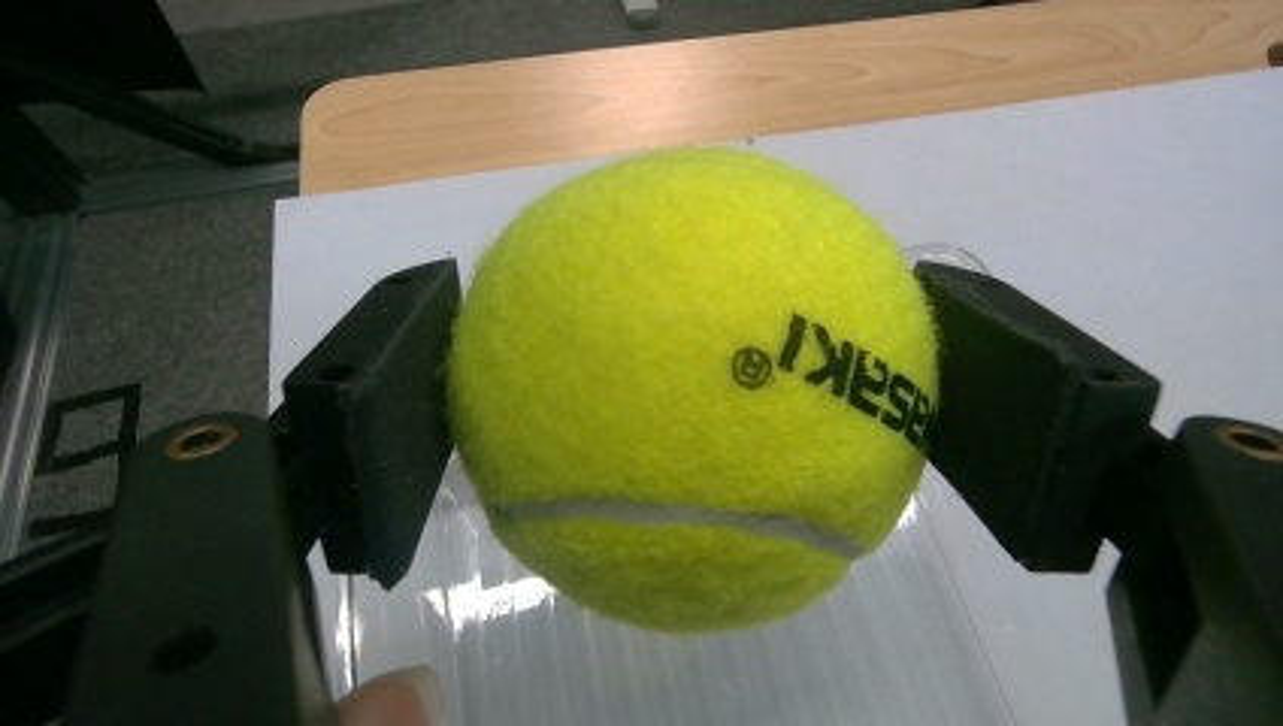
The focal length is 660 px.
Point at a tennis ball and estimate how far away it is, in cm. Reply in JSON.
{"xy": [691, 370], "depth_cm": 7.7}
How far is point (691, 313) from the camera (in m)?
0.077
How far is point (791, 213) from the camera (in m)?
0.084
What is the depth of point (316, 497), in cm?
7.9
